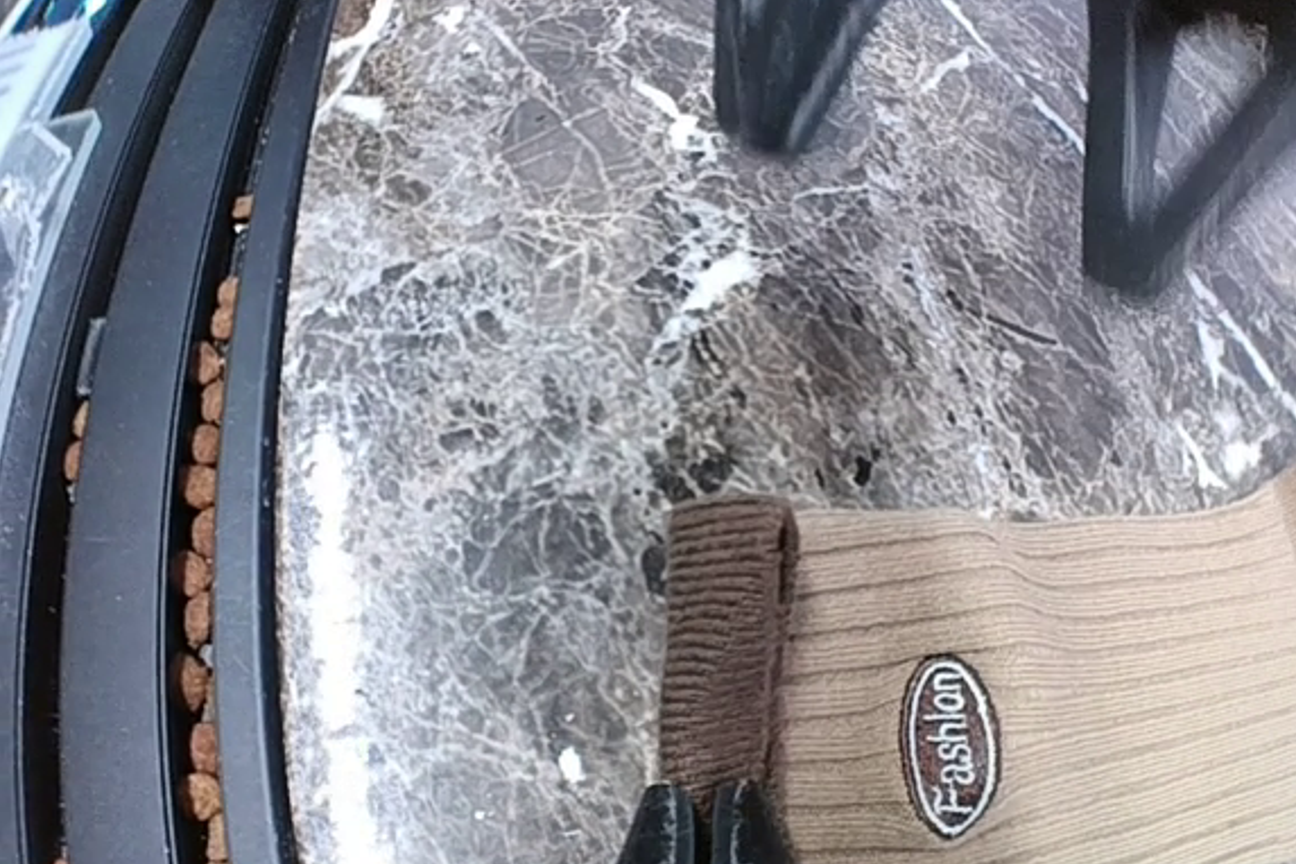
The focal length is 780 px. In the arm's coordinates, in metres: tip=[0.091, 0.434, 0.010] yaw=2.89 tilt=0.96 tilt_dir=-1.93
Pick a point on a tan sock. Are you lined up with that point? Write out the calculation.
Tan sock: pixel (1215, 684)
Spot straight below the gripper: (702, 818)
Gap right in the image ≈ 0.098 m
Gap up in the image ≈ 0.014 m
Image right, in the arm's axes = (cos(yaw), sin(yaw)) = (cos(2.89), sin(2.89)) = (-0.969, 0.249)
Image up, in the arm's axes = (-sin(yaw), cos(yaw)) = (-0.249, -0.969)
Move = gap right × image right + gap up × image up = 0.098 × (-0.969, 0.249) + 0.014 × (-0.249, -0.969) = (-0.098, 0.011) m
Target = tip + move = (0.091, 0.434) + (-0.098, 0.011) = (-0.007, 0.445) m
Length of the move = √((-0.098)² + 0.011²) = 0.099 m
Lined up (within 0.02 m)? 0.099 ≥ 0.02, so no
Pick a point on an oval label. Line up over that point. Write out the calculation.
Oval label: pixel (951, 722)
Spot straight below the gripper: (702, 818)
Gap right in the image ≈ 0.039 m
Gap up in the image ≈ 0.012 m
Image right, in the arm's axes = (cos(yaw), sin(yaw)) = (cos(2.89), sin(2.89)) = (-0.969, 0.249)
Image up, in the arm's axes = (-sin(yaw), cos(yaw)) = (-0.249, -0.969)
Move = gap right × image right + gap up × image up = 0.039 × (-0.969, 0.249) + 0.012 × (-0.249, -0.969) = (-0.041, -0.002) m
Target = tip + move = (0.091, 0.434) + (-0.041, -0.002) = (0.050, 0.432) m
Length of the move = √((-0.041)² + (-0.002)²) = 0.041 m
Lined up before the move (within 0.02 m)? 0.041 ≥ 0.02, so no
